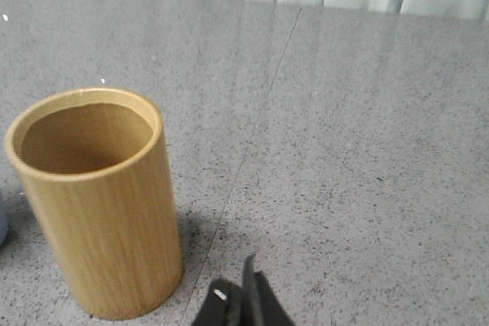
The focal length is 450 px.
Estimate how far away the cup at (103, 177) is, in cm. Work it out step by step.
Real size ≈ 14.8 cm
Endpoints: (64, 92), (162, 302)
Size in the image = √((162 - 64)² + (302 - 92)²) = 232 px
Depth = focal length × real size / size in the image = 450 × 14.8 / 232 = 28.7 cm
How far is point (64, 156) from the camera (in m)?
0.28
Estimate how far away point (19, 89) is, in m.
0.52
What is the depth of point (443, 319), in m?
0.30
